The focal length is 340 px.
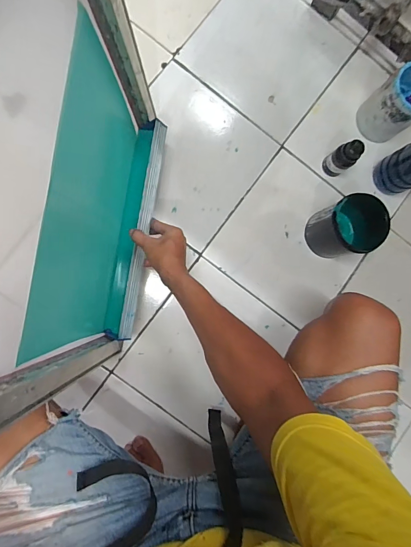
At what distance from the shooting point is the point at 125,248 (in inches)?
26.11

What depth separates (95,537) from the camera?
39.7 centimetres

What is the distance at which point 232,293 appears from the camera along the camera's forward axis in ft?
2.371

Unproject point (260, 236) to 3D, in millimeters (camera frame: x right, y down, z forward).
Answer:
(119, -80, 736)

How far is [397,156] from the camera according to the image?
0.688m

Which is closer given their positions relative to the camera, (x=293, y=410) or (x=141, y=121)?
(x=293, y=410)

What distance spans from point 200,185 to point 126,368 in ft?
1.356

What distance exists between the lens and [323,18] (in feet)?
2.531

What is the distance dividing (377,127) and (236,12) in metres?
0.393

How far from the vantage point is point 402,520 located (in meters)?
0.228

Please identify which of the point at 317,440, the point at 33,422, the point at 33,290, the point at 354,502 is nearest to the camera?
the point at 354,502

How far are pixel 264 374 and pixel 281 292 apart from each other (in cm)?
35.5

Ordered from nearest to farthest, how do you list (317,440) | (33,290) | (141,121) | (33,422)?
(317,440) → (33,290) → (33,422) → (141,121)

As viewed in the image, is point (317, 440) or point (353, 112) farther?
point (353, 112)

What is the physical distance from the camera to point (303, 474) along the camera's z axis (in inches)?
11.23

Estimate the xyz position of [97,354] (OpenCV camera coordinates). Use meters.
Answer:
(-0.169, 0.127, 0.533)

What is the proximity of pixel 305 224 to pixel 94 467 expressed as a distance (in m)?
0.592

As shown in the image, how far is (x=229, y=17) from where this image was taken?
2.425 feet

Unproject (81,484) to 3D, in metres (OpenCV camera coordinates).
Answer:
(-0.151, 0.258, 0.416)

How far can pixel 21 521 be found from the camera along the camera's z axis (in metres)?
0.390

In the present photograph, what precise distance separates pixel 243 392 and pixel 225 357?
0.166 ft

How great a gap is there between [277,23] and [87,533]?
38.51 inches

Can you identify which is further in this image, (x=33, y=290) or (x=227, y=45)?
(x=227, y=45)
